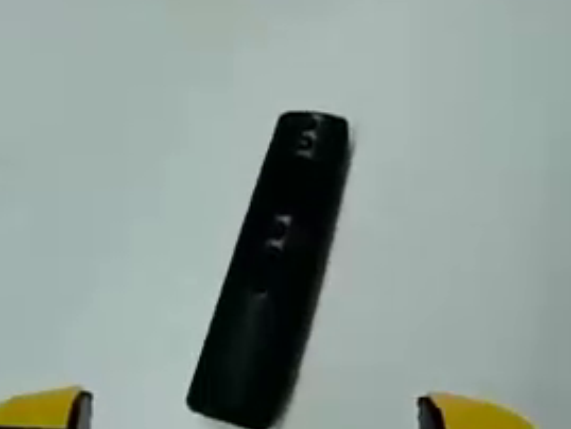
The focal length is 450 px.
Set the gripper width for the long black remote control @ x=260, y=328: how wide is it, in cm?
Around 3.9 centimeters across.
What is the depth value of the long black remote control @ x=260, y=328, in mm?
175 millimeters or so.
